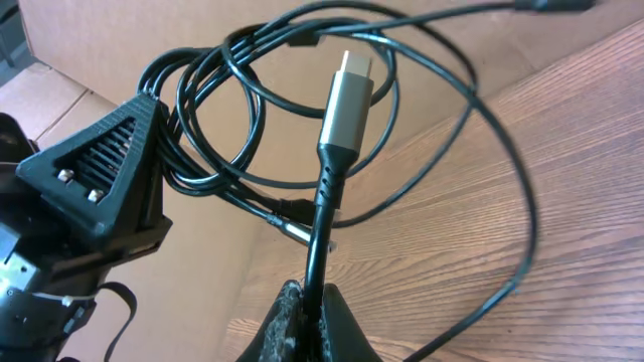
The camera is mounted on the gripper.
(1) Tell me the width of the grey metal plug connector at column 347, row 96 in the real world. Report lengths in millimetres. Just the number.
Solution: 12
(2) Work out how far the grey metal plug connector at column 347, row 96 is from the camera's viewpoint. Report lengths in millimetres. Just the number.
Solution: 96
